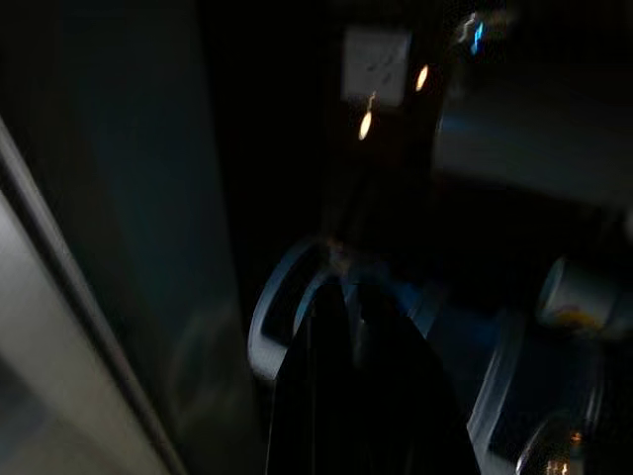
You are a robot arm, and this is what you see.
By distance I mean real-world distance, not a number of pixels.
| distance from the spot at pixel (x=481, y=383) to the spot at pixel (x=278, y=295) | 11.6 in |
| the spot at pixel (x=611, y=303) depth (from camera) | 17.4 in |
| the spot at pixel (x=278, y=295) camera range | 23.0 in |
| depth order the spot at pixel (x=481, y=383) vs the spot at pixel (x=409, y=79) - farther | The spot at pixel (x=409, y=79) |
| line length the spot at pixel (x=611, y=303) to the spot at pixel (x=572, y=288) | 1.6 in |
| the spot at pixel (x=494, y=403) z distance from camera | 16.8 in |
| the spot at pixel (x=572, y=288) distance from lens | 18.0 in |
